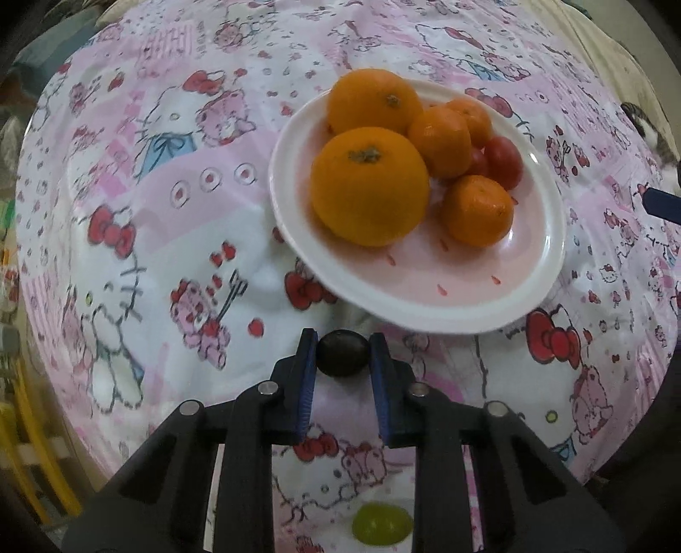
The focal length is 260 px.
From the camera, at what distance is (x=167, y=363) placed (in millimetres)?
114

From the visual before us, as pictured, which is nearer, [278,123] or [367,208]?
[367,208]

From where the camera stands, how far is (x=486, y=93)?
0.179 meters

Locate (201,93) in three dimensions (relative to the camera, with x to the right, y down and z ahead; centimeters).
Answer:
(-12.3, -15.8, 16.5)

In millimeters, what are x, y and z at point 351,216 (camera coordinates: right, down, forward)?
(4, -26, 118)

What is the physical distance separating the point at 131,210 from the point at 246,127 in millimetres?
100

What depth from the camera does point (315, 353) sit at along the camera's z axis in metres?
0.112

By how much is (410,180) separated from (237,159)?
11.1 centimetres

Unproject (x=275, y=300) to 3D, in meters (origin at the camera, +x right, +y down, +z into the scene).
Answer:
(-0.035, 0.014, 0.134)

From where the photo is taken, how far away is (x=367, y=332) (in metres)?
0.135

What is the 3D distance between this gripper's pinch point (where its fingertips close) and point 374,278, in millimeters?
36

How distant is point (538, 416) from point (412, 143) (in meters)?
0.183

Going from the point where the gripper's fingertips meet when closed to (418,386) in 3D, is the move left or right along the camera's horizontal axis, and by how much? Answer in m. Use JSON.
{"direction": "right", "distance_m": 0.025}

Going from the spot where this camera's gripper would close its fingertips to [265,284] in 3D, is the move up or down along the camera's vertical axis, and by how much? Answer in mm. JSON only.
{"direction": "up", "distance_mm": 29}

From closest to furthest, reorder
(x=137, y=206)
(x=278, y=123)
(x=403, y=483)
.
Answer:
(x=403, y=483) → (x=137, y=206) → (x=278, y=123)

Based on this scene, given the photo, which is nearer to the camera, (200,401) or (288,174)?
(200,401)

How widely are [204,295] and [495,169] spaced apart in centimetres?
19.9

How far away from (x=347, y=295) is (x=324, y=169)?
5.9 cm

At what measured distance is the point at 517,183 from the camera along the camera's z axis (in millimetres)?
149

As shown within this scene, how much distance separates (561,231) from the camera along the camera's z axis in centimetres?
12.7

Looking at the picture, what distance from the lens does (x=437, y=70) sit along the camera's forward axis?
189 mm

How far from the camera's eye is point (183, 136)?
0.494 feet

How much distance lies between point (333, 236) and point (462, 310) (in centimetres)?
7.6

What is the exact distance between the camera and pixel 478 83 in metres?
0.184

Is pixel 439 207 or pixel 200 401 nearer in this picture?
pixel 200 401

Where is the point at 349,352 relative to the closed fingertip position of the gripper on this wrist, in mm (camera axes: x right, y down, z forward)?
(4, 0, -18)

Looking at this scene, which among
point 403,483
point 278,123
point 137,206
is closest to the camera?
point 403,483
